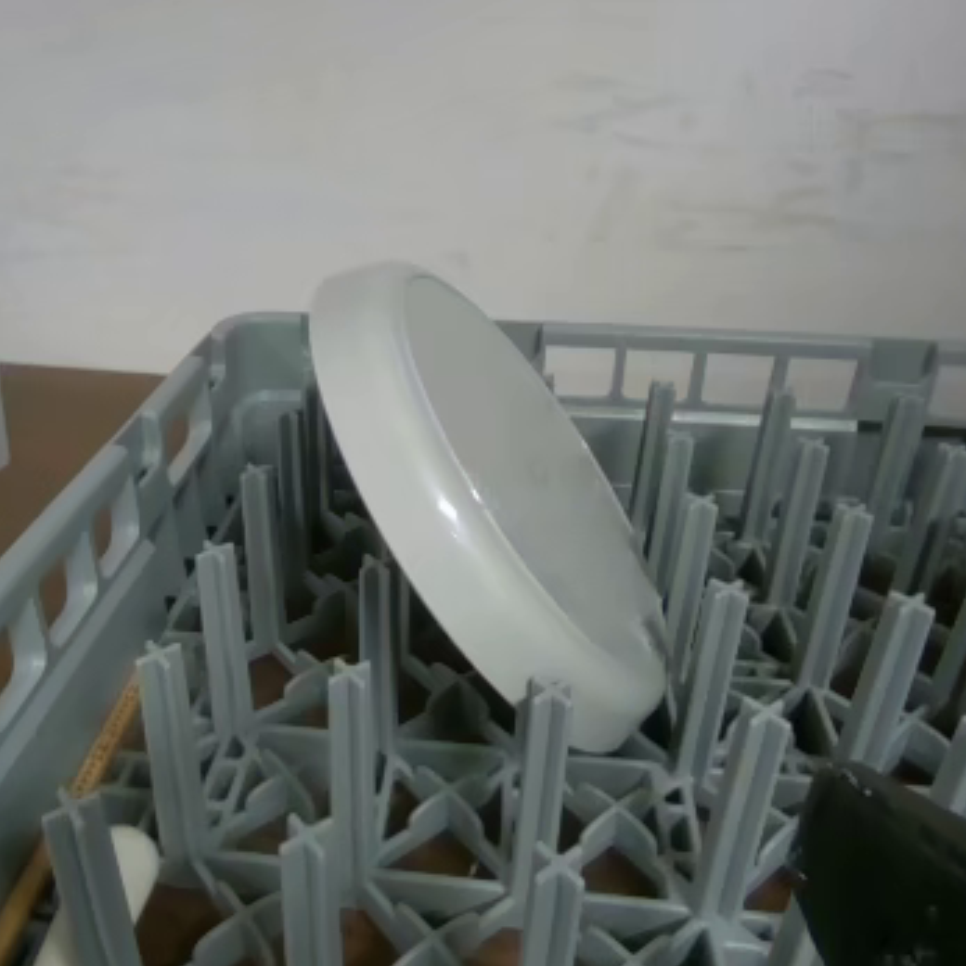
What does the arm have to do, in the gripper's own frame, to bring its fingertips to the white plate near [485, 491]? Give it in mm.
Shift 27 mm to the right, 34 mm down and 148 mm forward.

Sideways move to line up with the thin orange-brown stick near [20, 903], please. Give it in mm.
Approximately 106 mm to the left.

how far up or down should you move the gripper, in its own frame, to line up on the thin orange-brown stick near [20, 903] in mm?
Offset is 151 mm down.

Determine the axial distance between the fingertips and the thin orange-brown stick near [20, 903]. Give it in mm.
113 mm in the pointing direction.

